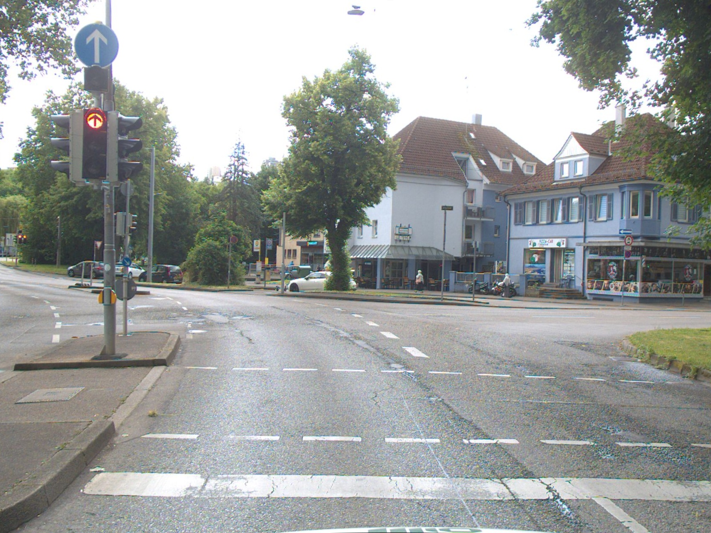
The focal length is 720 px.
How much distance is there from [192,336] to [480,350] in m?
5.90

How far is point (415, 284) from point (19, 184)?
49.5 metres

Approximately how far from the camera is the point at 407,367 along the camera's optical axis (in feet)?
35.1

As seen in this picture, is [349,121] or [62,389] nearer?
[62,389]

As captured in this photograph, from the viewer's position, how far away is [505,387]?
30.1ft

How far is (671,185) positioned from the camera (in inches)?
698

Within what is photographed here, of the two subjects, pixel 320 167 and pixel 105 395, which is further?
pixel 320 167

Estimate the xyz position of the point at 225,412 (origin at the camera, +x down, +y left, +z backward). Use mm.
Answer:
(1394, 1288, -7232)

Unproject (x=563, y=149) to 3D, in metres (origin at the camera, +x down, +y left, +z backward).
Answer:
(-7.79, -14.59, -49.65)

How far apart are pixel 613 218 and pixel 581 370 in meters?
36.3

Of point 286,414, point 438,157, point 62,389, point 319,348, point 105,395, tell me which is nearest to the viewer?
point 286,414

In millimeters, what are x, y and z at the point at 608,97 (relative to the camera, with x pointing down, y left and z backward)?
(-3767, -5923, -16552)

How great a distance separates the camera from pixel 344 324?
1826cm

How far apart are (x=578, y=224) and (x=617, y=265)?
15.0 feet

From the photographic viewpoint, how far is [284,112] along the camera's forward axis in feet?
117

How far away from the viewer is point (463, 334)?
55.3 feet

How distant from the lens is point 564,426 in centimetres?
704

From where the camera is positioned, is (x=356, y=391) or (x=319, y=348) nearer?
(x=356, y=391)

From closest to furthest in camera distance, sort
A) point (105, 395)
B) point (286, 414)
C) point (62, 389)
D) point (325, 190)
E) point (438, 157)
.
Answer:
1. point (286, 414)
2. point (105, 395)
3. point (62, 389)
4. point (325, 190)
5. point (438, 157)

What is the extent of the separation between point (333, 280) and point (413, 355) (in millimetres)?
26961

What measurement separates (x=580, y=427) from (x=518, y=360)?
5254 mm

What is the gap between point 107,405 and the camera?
7.48 metres

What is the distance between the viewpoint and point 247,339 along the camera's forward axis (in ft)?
48.5
